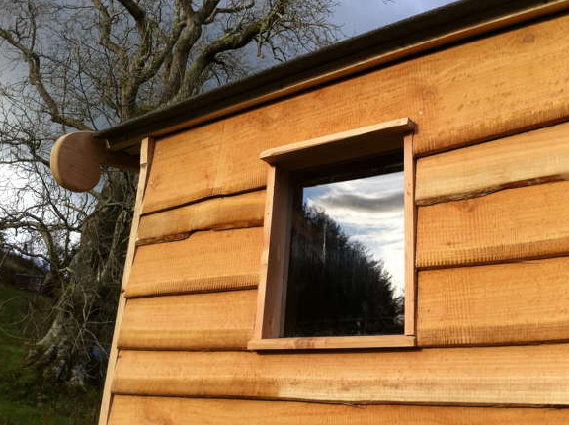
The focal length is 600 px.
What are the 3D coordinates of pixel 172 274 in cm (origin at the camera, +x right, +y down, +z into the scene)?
(-67, 37, 360)

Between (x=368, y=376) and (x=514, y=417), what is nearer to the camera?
(x=514, y=417)

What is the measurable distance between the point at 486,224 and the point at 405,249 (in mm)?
376

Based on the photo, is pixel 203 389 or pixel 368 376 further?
pixel 203 389

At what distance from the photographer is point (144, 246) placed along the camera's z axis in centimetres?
392

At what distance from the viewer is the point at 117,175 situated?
9820 mm

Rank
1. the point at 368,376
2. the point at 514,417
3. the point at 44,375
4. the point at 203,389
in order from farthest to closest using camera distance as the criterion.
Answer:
the point at 44,375
the point at 203,389
the point at 368,376
the point at 514,417

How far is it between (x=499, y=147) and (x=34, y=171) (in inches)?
291

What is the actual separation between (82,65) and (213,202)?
23.3 feet

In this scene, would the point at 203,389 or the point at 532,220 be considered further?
the point at 203,389

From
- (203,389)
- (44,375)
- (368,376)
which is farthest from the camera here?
(44,375)

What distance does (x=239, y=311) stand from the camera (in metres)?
3.15

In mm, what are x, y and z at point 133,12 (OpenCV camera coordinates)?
(-3183, -4228, 12819)

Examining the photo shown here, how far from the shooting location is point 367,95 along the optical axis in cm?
310

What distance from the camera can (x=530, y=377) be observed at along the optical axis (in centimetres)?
218

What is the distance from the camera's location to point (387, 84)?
3044 mm

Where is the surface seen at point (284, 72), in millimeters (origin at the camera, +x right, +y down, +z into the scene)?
(-3, -775, 3343)

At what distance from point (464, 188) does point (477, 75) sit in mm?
545

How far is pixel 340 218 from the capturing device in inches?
125

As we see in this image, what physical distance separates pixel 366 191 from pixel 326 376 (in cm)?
96

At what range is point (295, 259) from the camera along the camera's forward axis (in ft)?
10.6

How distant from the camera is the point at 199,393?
314cm

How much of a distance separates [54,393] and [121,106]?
5.32 m
